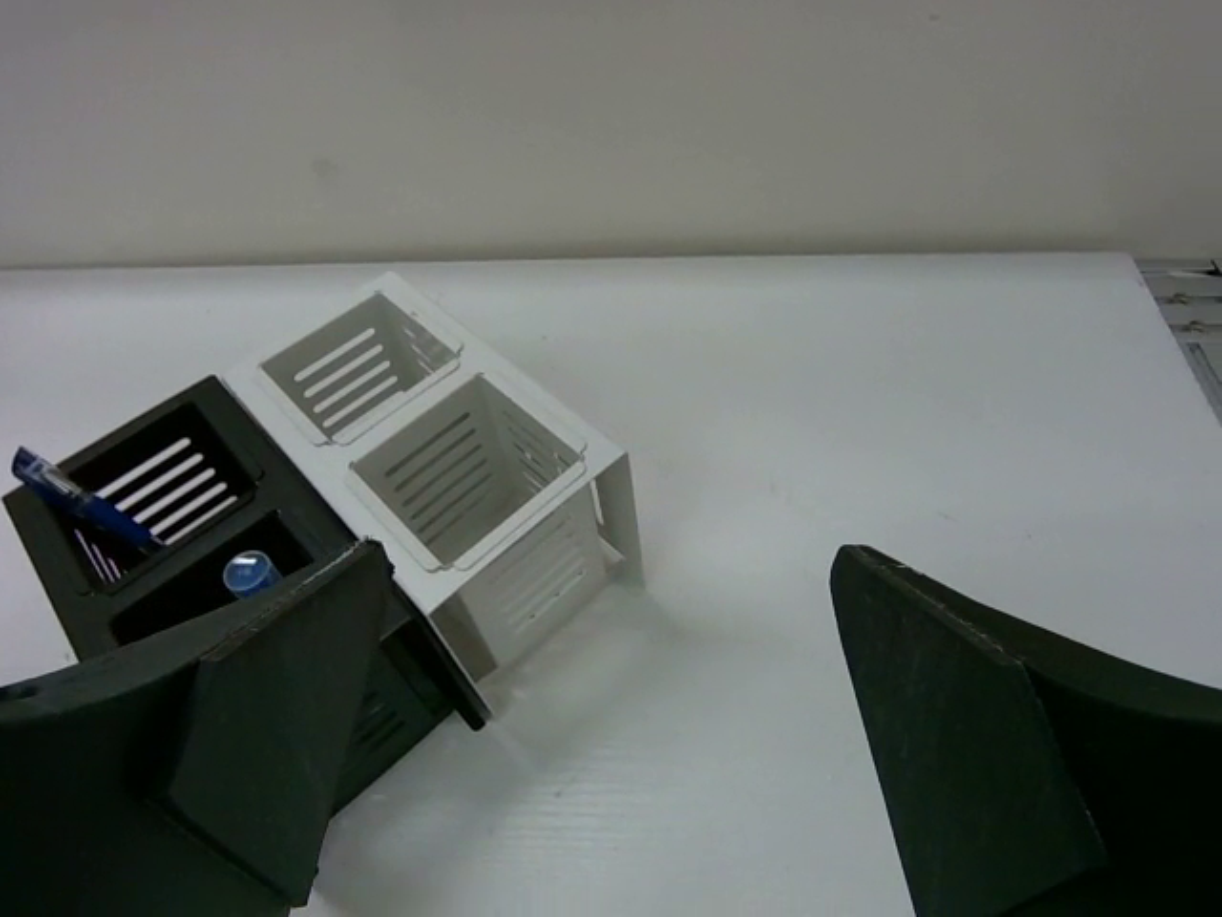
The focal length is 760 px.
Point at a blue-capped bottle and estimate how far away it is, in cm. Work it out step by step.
Location: (251, 570)
Edges: (226, 584), (271, 562)
Span in the image = √((271 - 226)² + (584 - 562)²) = 50 px
Real span ≈ 1.7 cm
Depth = focal length · real span / span in the image = 760 · 1.7 / 50 = 25.8 cm
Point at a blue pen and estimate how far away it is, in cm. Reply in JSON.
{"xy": [56, 493], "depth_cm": 33.4}
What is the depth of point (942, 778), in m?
0.100
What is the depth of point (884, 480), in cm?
45.4
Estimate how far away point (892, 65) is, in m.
0.473
